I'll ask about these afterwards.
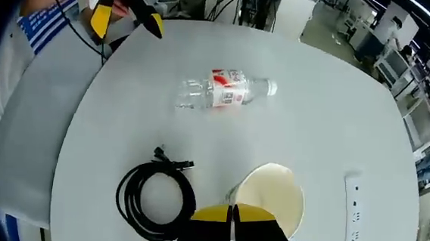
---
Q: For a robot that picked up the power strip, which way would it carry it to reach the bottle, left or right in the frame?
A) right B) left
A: B
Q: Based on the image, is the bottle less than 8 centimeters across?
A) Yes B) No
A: A
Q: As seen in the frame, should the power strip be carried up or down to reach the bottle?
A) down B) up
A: B
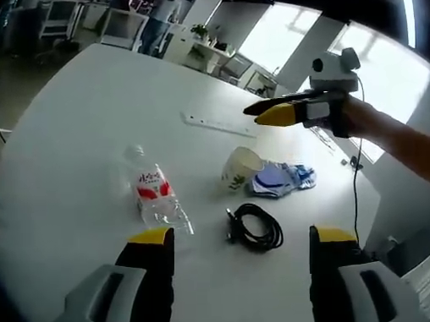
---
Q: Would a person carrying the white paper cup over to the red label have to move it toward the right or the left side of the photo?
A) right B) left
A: B
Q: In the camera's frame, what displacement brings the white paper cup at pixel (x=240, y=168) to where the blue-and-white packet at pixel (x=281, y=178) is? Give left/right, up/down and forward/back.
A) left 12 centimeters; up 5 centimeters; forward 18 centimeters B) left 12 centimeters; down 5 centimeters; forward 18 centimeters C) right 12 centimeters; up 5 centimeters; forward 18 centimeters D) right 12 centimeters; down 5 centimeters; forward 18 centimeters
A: D
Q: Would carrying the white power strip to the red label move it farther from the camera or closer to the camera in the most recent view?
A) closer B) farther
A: A
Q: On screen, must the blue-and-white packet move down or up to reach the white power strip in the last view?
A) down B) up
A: B
